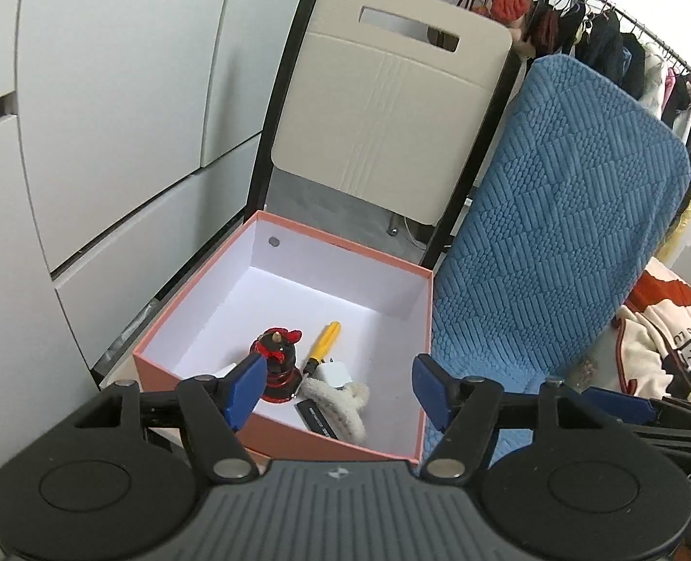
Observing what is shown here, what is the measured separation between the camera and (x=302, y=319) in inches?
23.51

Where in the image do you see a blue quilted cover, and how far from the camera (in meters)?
(554, 225), 0.518 meters

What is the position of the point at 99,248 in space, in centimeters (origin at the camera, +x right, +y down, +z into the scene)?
(-35.8, -4.6, 44.2)

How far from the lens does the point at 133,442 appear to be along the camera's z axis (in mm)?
61

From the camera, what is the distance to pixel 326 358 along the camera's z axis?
55.1 centimetres

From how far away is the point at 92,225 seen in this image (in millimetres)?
406

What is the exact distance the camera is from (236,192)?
83.7 cm

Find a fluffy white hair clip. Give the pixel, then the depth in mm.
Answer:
(341,401), 447 mm

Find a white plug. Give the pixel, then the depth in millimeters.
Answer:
[334, 375], 492 millimeters

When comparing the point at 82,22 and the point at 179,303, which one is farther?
the point at 179,303

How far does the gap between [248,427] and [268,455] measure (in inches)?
2.21

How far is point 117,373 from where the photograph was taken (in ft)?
1.353

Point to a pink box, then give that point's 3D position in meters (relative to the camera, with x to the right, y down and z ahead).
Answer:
[288,435], at (-0.055, 0.150, 0.329)

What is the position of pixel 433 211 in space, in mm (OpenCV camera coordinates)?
(141, -111, 565)

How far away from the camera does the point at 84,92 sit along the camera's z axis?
11.50 inches

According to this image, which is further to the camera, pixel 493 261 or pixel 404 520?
pixel 493 261

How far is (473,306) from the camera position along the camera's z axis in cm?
62.0

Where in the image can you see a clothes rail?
[652,36]

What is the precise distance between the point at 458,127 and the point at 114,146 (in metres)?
0.488

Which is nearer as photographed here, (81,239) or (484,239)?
(81,239)

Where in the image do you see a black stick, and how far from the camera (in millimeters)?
(319, 420), 449 millimeters

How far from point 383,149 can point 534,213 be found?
0.855 ft

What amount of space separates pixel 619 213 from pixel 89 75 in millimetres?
783
